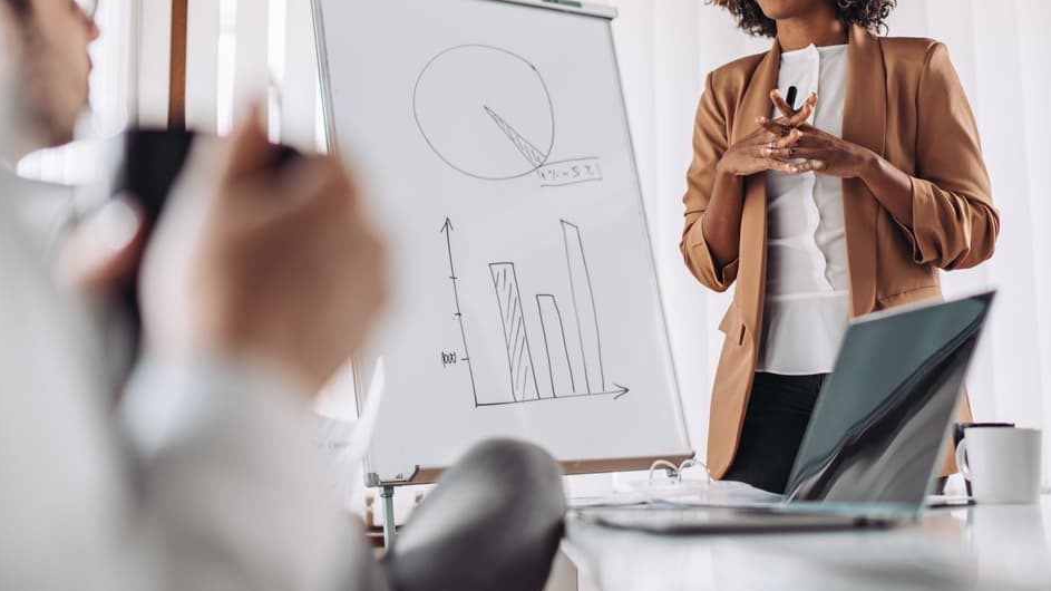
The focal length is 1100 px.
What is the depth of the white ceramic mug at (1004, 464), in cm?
108.1
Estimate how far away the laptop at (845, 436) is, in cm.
90.3
